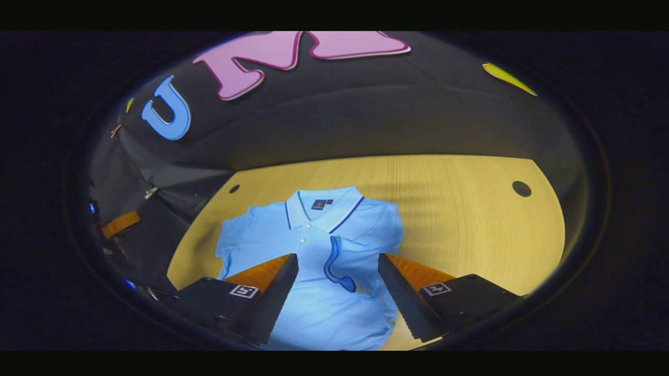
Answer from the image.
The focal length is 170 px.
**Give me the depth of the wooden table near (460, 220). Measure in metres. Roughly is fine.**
0.24 m

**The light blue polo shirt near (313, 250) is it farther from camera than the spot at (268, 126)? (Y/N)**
N

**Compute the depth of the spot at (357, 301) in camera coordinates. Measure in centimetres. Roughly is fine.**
21 cm

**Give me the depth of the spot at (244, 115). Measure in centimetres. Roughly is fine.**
32 cm

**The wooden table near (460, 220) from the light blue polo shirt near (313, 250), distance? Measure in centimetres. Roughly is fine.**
28 cm

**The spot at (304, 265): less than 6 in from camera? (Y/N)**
N

